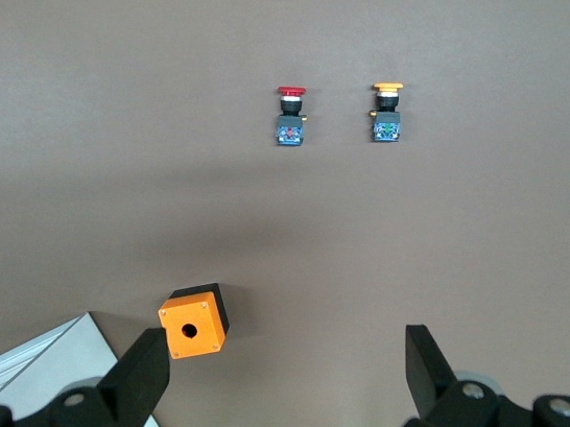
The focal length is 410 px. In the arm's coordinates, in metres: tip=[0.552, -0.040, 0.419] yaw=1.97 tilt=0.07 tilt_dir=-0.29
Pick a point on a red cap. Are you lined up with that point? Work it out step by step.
Red cap: at (286, 90)
Where the gripper would land: (315, 178)
Gap right in the image ≈ -0.036 m
Gap up in the image ≈ 0.123 m
Image right, in the arm's axes = (cos(yaw), sin(yaw)) = (cos(1.97), sin(1.97)) = (-0.389, 0.921)
Image up, in the arm's axes = (-sin(yaw), cos(yaw)) = (-0.921, -0.389)
Move = gap right × image right + gap up × image up = -0.036 × (-0.389, 0.921) + 0.123 × (-0.921, -0.389) = (-0.099, -0.081) m
New position = tip + move = (0.552, -0.040) + (-0.099, -0.081) = (0.453, -0.121) m
Distance to move = √((-0.099)² + (-0.081)²) = 0.128 m
Lined up (within 0.02 m)? 0.128 ≥ 0.02, so no
